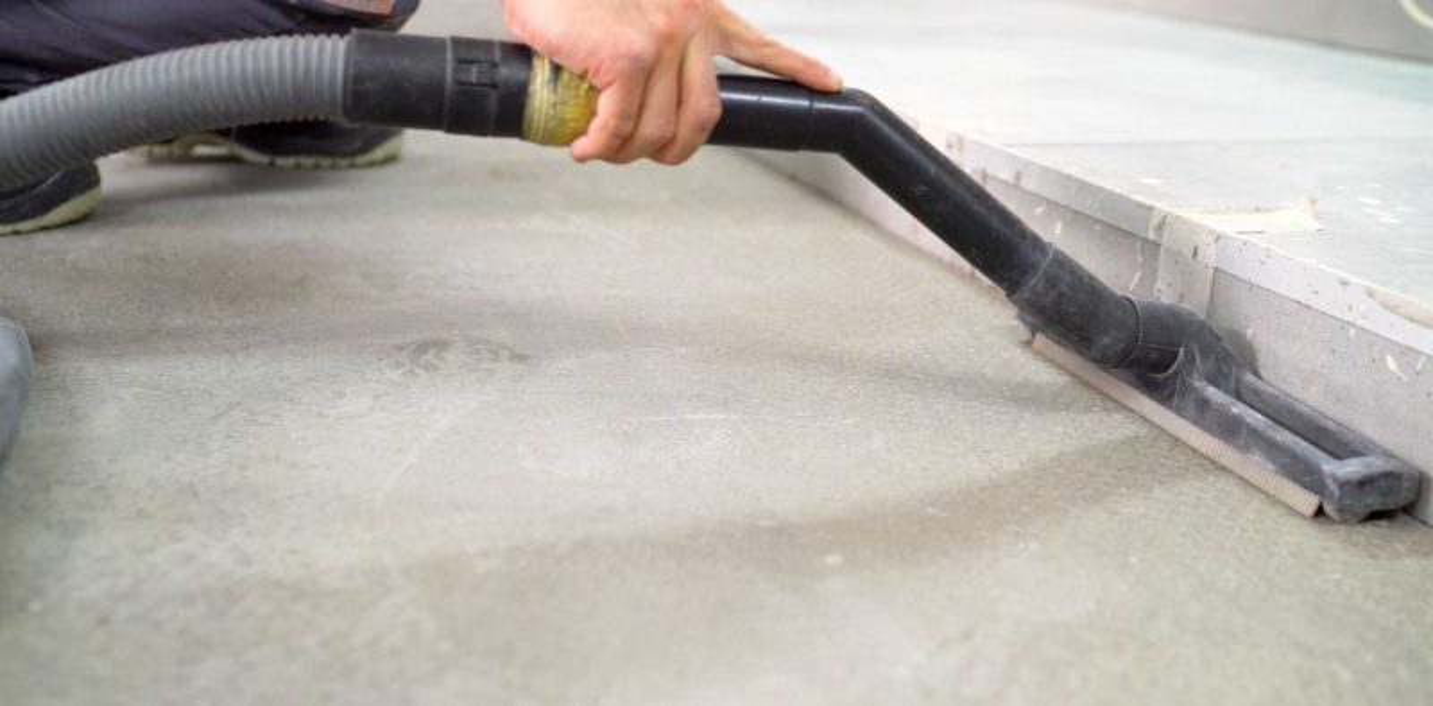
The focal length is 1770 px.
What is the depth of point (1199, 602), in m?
0.886
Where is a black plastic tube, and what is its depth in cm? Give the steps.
Pixel: (950, 214)
Edge pixels: (724, 77), (1175, 361)
Apparent size = sqrt((1175 - 724)**2 + (361 - 77)**2) = 533 px
True size ~ 30.9 cm
Depth = focal length * true size / apparent size = 1770 * 30.9 / 533 = 102.6 cm
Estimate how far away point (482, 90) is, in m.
0.918
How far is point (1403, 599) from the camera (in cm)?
90.2
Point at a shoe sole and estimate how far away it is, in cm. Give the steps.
Pixel: (267, 158)
Edge pixels: (135, 151), (396, 158)
Apparent size = sqrt((396 - 135)**2 + (158 - 151)**2) = 261 px
True size ~ 23.1 cm
Depth = focal length * true size / apparent size = 1770 * 23.1 / 261 = 156.7 cm
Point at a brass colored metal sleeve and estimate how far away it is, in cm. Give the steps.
Pixel: (557, 104)
Edge pixels: (550, 60), (559, 146)
Apparent size = sqrt((559 - 550)**2 + (146 - 60)**2) = 86 px
True size ~ 4.5 cm
Depth = focal length * true size / apparent size = 1770 * 4.5 / 86 = 92.6 cm
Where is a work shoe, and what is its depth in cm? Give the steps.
Pixel: (289, 146)
Edge pixels: (138, 149), (402, 144)
Apparent size = sqrt((402 - 138)**2 + (149 - 144)**2) = 264 px
True size ~ 23.1 cm
Depth = focal length * true size / apparent size = 1770 * 23.1 / 264 = 154.9 cm
